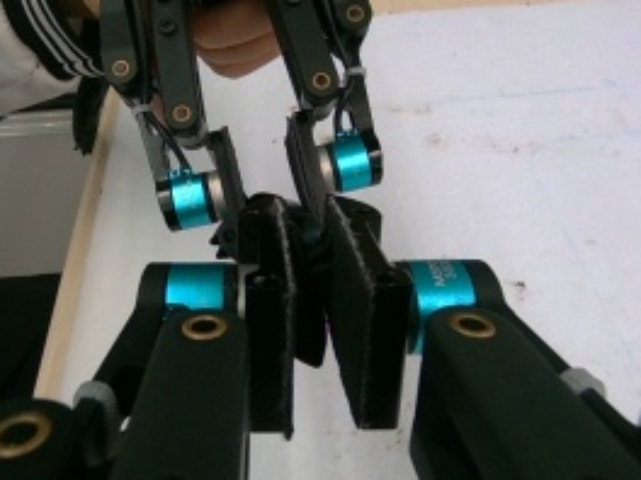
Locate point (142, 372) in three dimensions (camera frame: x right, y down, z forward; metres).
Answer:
(-0.025, 0.019, 0.072)

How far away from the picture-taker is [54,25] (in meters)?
0.234

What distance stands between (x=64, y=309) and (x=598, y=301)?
0.302m

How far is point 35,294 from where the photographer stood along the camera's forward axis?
17.48 inches

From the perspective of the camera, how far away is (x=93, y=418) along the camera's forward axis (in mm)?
58

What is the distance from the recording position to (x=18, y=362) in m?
0.401

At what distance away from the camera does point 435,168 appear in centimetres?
37.3

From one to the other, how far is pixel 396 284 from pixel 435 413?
18 mm

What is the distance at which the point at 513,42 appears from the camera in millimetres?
470

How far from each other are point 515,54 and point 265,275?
44.3 centimetres

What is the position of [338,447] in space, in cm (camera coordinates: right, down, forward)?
(0.8, 9.8, 25.7)

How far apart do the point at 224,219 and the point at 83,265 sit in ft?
0.707

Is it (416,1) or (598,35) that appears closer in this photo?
(598,35)

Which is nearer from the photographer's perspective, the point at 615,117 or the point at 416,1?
the point at 615,117

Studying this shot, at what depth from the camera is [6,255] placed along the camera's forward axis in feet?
3.709

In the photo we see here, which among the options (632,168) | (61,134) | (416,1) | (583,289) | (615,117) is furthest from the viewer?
(61,134)

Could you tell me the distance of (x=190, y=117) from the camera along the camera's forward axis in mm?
138

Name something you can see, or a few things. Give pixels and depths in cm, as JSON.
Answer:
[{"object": "black fabric", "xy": [312, 284], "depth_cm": 10.9}]
